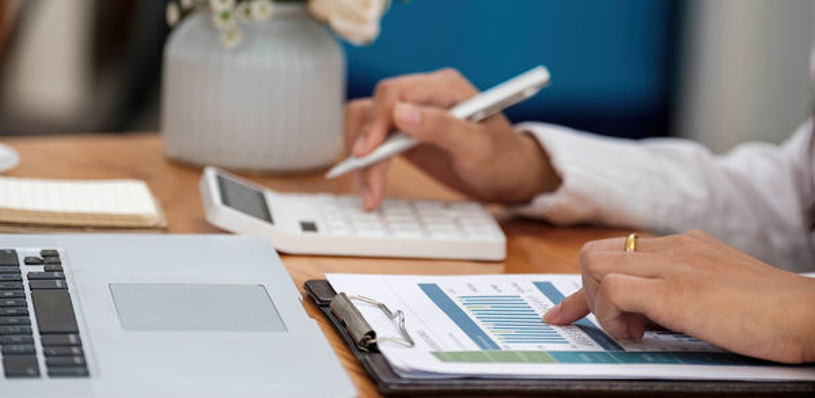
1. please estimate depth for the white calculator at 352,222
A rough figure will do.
Approx. 104 centimetres
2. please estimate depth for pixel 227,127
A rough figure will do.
Approx. 118 centimetres
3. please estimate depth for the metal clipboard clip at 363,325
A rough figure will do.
Approx. 84 centimetres
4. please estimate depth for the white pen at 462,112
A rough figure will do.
Approx. 110 centimetres
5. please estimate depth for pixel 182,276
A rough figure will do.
Approx. 89 centimetres
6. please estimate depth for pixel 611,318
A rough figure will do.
Approx. 85 centimetres
